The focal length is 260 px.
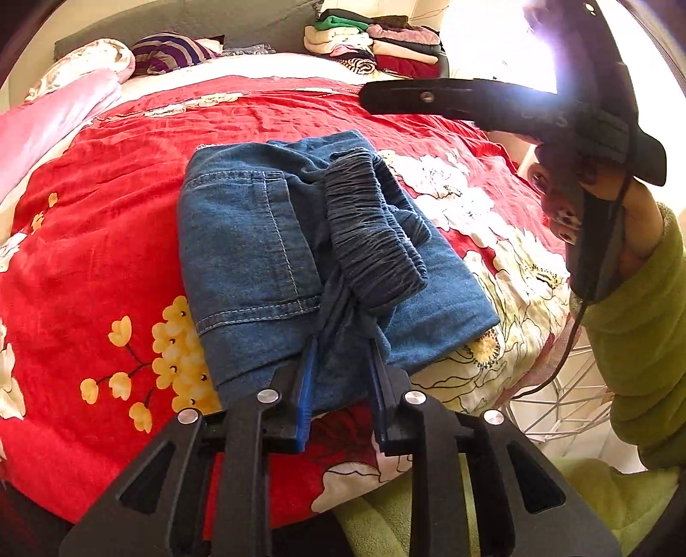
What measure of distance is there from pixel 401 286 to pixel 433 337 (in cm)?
5.0

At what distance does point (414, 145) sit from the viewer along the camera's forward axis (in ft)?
1.08

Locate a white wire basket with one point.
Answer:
(566,399)

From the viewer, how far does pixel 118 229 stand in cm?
15.1

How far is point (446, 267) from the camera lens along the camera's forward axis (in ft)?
0.61

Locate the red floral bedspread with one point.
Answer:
(107, 265)

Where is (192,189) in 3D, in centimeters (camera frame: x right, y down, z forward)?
(-9.4, -5.8, 13.9)

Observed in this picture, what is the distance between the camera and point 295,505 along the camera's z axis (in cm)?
10.0

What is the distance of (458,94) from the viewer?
0.249 feet

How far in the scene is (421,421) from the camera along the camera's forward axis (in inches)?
2.60

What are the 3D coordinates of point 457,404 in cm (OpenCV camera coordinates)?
(7.8, 8.2, 15.1)

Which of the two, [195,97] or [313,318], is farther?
[195,97]

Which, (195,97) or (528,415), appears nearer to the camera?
(195,97)

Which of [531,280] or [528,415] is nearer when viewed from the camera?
[531,280]

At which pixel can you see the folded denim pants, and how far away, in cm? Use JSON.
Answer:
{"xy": [308, 257], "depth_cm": 13.3}

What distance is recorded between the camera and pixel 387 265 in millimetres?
124

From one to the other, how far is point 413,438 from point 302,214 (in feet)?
0.41

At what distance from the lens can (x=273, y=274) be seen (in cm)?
12.4

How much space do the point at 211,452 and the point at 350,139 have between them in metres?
0.26

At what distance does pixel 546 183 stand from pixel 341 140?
18.7 cm
